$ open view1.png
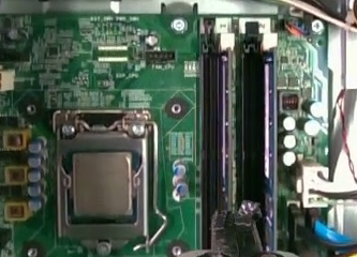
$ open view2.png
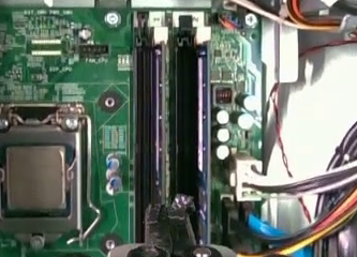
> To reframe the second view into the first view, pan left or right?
left
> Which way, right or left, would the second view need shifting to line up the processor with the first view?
right
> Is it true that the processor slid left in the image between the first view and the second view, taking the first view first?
yes
